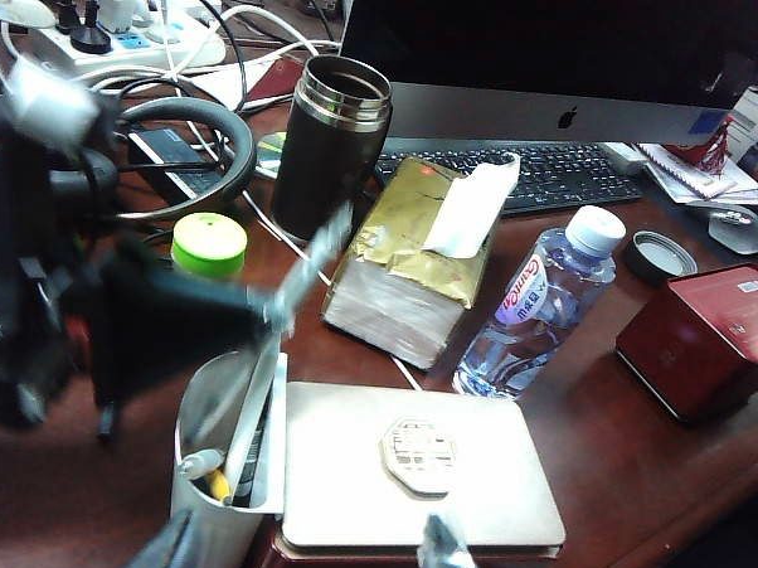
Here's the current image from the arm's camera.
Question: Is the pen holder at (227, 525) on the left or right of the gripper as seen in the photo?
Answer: Left.

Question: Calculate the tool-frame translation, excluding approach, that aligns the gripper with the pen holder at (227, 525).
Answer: 5.9 cm to the left, then 15.6 cm down.

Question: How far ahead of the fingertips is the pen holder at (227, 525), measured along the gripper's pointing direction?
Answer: About 11.6 cm.

